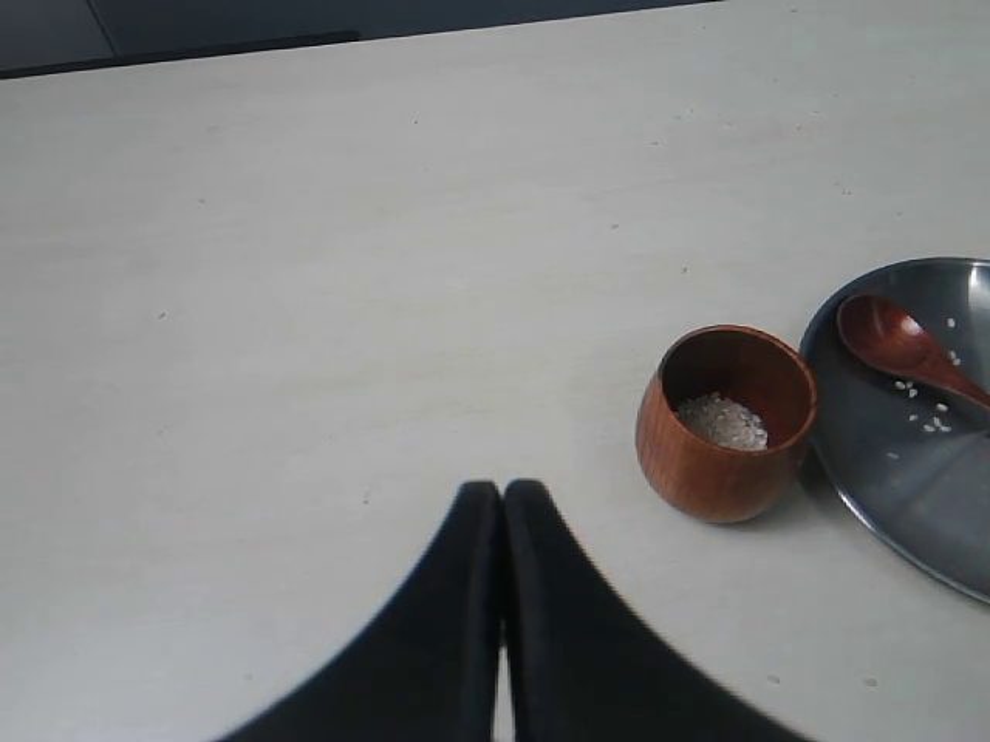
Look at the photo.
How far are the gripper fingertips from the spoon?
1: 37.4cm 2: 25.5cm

1: 37.4cm

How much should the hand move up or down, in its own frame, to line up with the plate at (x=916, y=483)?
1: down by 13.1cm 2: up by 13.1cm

1: down by 13.1cm

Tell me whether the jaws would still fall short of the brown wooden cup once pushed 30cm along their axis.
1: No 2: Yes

1: No

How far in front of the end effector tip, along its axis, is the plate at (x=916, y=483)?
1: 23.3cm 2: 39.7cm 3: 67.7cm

1: 23.3cm

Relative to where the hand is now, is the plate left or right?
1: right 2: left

1: right

